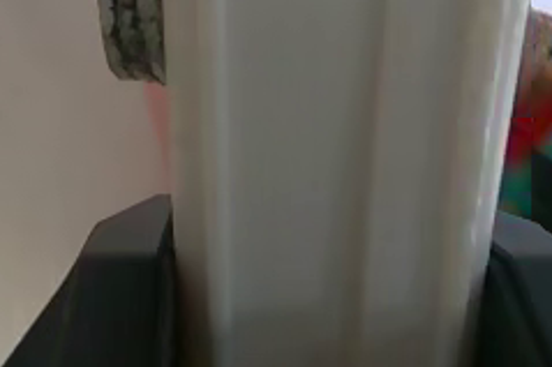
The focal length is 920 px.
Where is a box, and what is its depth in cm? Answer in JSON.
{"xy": [340, 181], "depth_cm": 6.8}
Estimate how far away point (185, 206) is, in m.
0.071
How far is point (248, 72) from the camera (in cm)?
6.8
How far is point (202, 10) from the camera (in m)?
0.068
